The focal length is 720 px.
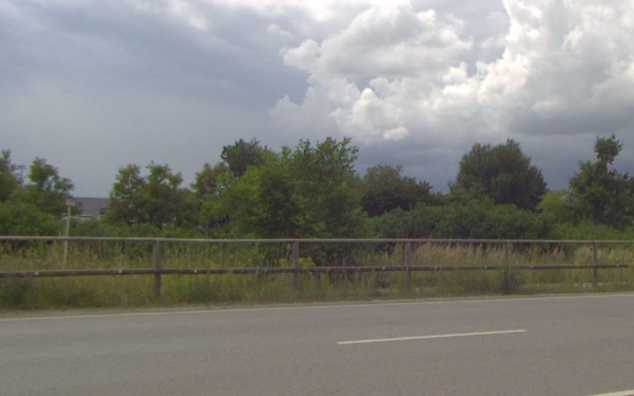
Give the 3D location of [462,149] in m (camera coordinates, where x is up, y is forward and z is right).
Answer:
(4.65, 70.15, 14.44)

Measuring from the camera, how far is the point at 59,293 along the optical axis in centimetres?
1277

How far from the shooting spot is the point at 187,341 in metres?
8.54

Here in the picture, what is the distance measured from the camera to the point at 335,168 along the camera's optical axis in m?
19.9

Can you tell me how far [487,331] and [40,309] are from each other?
259 inches

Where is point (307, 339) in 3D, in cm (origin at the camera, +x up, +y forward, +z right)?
(-163, 865, -10)

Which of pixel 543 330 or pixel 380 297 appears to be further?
pixel 380 297

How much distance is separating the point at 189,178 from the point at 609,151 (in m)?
28.5

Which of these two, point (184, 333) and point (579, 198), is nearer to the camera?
point (184, 333)

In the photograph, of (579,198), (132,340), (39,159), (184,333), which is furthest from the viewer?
(579,198)

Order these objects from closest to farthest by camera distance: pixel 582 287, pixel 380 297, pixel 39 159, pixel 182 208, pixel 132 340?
pixel 132 340
pixel 380 297
pixel 582 287
pixel 39 159
pixel 182 208

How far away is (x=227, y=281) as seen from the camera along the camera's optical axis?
13.6 metres

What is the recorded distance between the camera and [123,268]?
1334cm

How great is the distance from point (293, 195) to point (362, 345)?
10.8 m

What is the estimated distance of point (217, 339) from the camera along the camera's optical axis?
8744 mm

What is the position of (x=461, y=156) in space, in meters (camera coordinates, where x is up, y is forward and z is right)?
(3.93, 69.30, 14.21)

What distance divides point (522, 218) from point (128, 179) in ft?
75.0

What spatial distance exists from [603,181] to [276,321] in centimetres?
4165

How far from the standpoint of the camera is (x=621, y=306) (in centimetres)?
1220

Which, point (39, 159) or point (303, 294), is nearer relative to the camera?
point (303, 294)

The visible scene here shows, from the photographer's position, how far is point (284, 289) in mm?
13538

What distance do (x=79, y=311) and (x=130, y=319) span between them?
1.16m

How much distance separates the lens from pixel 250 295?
12942 millimetres
